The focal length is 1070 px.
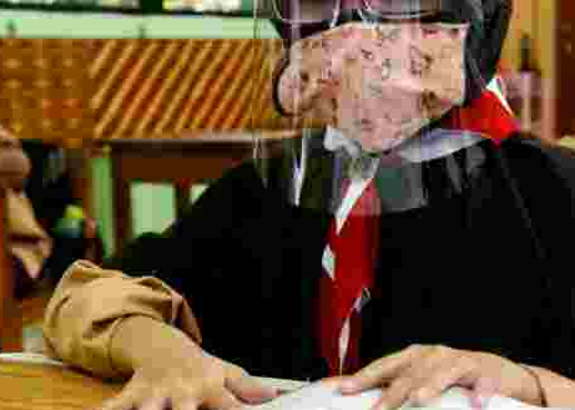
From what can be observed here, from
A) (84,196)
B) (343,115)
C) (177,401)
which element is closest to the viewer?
(177,401)

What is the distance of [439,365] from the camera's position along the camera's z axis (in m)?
0.74

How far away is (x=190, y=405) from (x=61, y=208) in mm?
2441

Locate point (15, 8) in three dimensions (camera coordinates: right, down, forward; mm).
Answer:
(-949, -688, 3834)

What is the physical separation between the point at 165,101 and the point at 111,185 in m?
0.77

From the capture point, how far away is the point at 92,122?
13.3 feet

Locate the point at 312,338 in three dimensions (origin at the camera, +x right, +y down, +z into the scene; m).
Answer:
(0.02, 0.13, 1.04)

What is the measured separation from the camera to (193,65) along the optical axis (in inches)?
180

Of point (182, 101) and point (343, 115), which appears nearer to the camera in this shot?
point (343, 115)

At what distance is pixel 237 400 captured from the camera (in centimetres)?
80

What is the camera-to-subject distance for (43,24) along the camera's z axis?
3.95 m

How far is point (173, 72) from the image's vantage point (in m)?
4.47

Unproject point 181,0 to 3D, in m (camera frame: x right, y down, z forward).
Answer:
(-0.46, -0.89, 4.76)

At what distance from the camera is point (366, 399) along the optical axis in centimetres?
71

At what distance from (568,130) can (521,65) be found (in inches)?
107

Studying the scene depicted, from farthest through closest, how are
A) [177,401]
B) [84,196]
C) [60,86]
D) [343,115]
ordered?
[60,86]
[84,196]
[343,115]
[177,401]

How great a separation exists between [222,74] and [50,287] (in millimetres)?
2006

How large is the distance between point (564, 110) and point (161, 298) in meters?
5.32

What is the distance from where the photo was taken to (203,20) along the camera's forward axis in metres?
4.84

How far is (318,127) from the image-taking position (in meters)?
0.93

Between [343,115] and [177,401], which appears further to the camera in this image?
[343,115]

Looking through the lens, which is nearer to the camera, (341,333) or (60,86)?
(341,333)

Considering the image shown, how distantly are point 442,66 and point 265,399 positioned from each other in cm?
31
